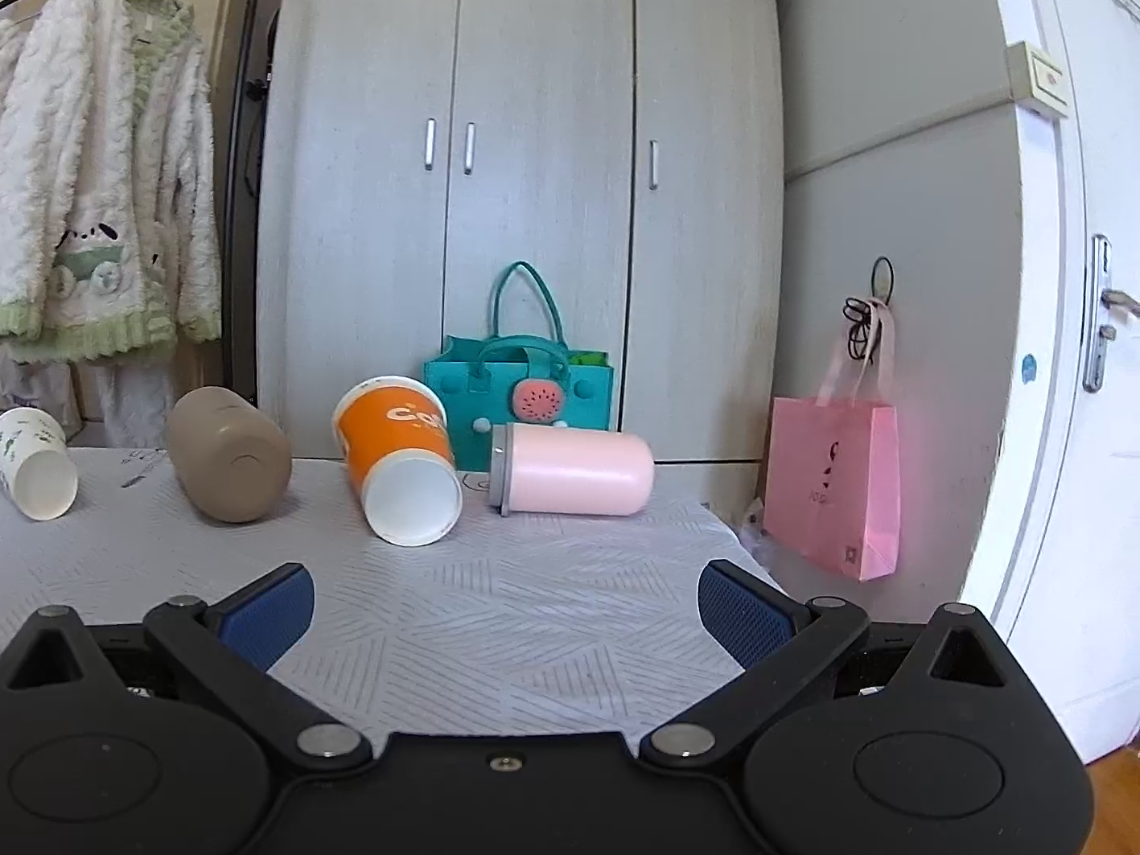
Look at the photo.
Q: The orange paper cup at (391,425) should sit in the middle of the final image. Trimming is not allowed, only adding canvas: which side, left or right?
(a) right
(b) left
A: b
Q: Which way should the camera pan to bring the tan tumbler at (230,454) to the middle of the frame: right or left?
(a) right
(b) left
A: b
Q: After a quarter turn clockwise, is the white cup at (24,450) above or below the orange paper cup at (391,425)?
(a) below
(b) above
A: b
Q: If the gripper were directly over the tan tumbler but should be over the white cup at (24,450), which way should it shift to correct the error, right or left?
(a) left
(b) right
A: a
